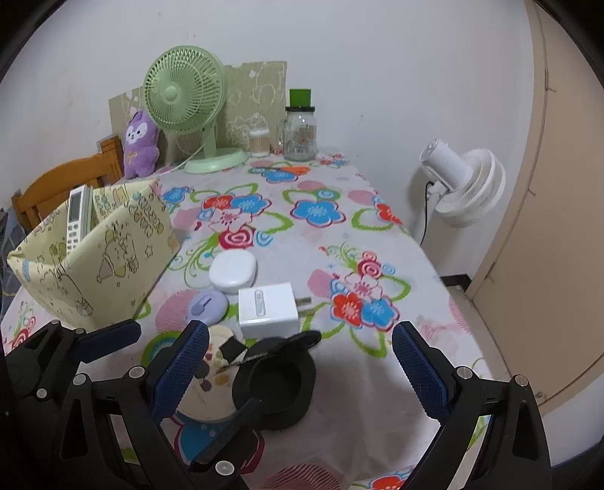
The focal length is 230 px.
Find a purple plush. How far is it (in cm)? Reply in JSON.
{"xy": [141, 152], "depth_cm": 49.4}
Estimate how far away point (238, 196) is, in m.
0.385
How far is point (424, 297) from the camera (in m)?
0.212
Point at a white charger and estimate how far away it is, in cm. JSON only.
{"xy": [267, 308], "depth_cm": 17.5}
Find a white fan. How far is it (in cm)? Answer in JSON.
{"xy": [468, 184], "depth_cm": 51.1}
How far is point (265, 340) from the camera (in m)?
0.166
